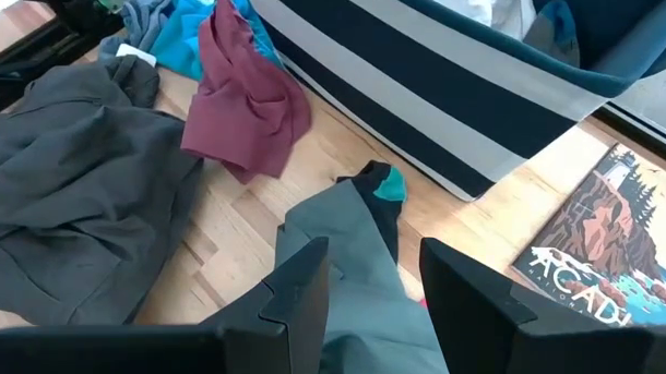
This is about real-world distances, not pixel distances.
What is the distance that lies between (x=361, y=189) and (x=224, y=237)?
173 mm

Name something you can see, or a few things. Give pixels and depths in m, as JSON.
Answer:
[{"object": "picture book", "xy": [599, 255], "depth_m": 0.374}]

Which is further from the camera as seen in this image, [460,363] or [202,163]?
[202,163]

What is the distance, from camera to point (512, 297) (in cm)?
6.6

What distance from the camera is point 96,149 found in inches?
14.00

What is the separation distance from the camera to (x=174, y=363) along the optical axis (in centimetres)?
3.5

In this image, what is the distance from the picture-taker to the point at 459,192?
401mm

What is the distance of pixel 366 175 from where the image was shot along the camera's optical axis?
416 mm

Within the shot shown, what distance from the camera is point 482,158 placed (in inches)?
12.05

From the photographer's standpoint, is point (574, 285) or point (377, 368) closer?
point (377, 368)

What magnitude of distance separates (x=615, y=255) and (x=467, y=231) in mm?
158

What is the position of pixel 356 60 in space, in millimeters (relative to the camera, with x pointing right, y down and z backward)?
(22, -116, -324)

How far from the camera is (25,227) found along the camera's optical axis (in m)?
0.370

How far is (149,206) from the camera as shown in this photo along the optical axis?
380mm

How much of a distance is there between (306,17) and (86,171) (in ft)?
0.863

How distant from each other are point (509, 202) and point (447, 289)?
37.5 cm

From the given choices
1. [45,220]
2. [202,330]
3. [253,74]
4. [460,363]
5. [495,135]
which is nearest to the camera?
[202,330]

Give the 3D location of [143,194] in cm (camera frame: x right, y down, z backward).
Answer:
(-19.8, 0.8, -37.4)
